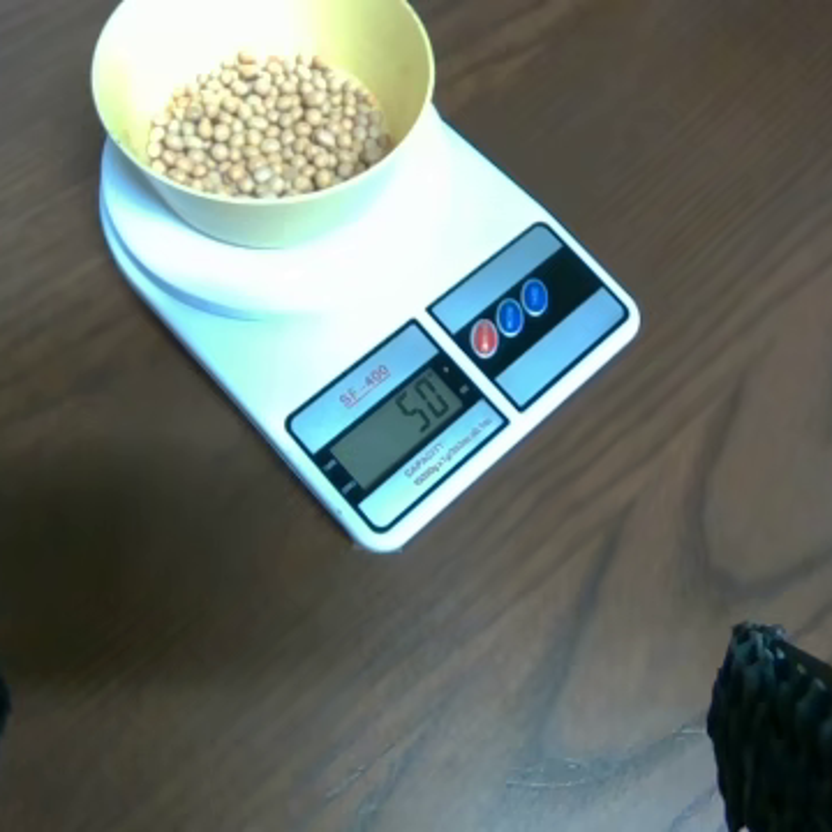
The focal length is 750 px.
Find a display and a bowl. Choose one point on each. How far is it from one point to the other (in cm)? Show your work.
Display: at (417, 412), depth ≈ 28.1 cm
Bowl: at (169, 38), depth ≈ 28.2 cm
Difference in the image plane ≈ 16.9 cm
Depth difference = 28.2 - 28.1 = 0.1 cm
Distance = √(difference in the image plane² + depth difference²) = √(16.9² + 0.1²) = 16.9 cm
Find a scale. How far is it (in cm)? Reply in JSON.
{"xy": [396, 338], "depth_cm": 28.9}
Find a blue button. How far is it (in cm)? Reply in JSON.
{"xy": [535, 292], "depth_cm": 30.2}
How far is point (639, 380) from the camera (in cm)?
31.1
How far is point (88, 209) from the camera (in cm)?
33.2
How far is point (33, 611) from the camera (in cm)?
26.5
